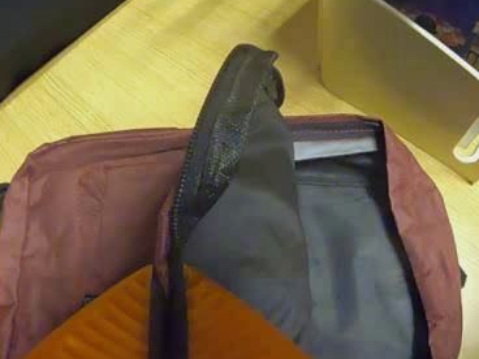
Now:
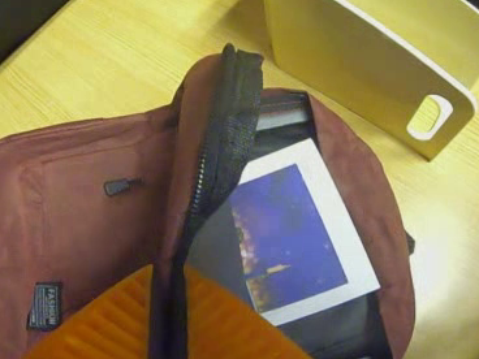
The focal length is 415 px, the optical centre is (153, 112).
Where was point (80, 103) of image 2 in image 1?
[121, 114]
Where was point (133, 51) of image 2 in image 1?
[178, 64]
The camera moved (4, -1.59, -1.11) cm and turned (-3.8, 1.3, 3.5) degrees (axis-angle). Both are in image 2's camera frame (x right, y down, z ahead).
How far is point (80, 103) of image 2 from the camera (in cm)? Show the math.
Same point in image 1: (121, 114)
Lens distortion: small
Corrected for the turn = (121, 114) rotated by (3.8, -1.3, -3.5) degrees = (111, 89)
Shift in x = 111 - 80 = 31 px
Pixels from centre = 111 - 153 = -42 px
Depth = (focal length * move right - pixels from centre * move ahead) / shift = (415 * 4 - (-42) * (-1.11)) / 31 = (1660 - 46.62) / 31 = 1613.38 / 31 = 52.0 cm
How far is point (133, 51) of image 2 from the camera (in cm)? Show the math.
Same point in image 1: (178, 64)
Lens distortion: too large to triangulate
Estimated depth: about 53.3 cm
